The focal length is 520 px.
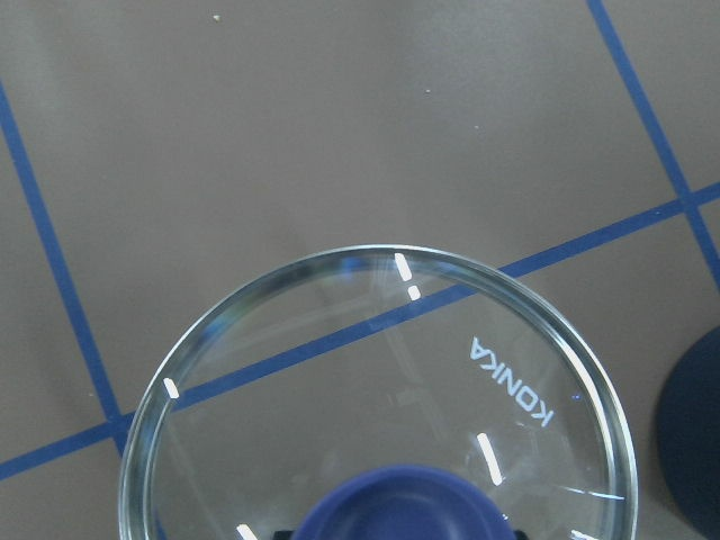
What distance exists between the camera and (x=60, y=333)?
0.338 meters

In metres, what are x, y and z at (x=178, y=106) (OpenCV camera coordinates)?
(-0.121, -0.111, 0.348)

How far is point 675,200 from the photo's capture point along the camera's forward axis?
0.349 m

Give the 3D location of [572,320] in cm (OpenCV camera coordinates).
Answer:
(13.9, 3.1, 34.3)

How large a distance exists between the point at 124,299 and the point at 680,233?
0.369 metres

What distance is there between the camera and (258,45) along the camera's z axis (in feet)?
1.151

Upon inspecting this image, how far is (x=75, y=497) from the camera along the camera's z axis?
0.332m

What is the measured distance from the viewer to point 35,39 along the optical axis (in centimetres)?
34.9

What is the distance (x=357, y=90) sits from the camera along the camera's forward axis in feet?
1.149

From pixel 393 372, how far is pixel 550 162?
175 mm

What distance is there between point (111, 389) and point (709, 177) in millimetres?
419

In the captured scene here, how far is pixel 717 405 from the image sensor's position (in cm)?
27.9

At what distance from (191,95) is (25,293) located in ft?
0.555

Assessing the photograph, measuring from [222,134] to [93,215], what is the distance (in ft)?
0.326

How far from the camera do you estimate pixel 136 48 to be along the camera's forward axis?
0.349 metres

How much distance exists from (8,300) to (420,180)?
28.1 centimetres

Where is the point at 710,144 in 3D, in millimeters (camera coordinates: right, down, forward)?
(237, -86, 351)

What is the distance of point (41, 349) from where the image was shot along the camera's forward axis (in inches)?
13.28
